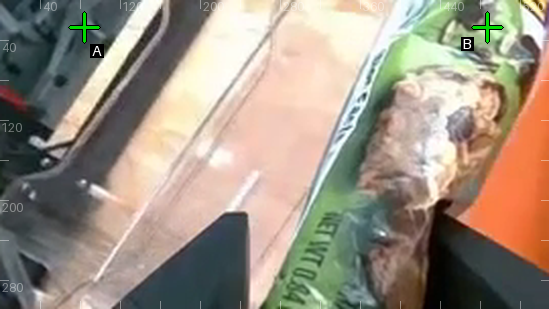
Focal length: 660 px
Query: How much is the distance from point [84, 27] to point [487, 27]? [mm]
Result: 3430 mm.
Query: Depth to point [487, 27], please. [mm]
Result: 94 mm.
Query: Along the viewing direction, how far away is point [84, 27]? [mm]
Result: 3314 mm.
